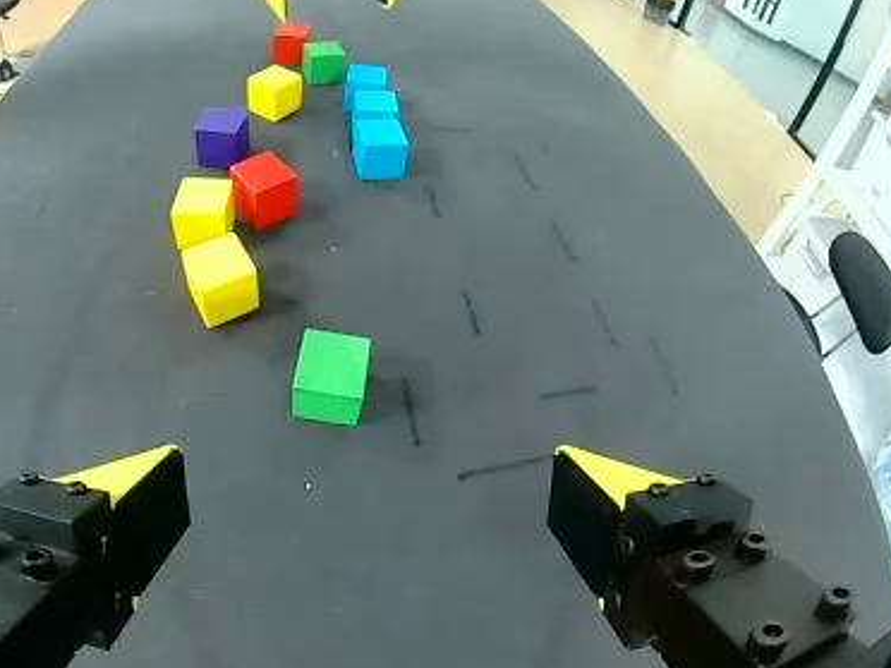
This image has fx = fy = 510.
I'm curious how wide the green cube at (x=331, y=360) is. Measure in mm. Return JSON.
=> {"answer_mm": 30}
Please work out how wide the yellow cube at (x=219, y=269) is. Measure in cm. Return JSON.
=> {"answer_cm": 3.2}
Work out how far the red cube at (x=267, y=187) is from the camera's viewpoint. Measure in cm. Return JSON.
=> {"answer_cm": 27.7}
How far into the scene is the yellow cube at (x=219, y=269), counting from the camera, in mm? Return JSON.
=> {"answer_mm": 234}
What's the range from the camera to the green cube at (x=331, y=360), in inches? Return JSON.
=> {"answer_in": 8.3}
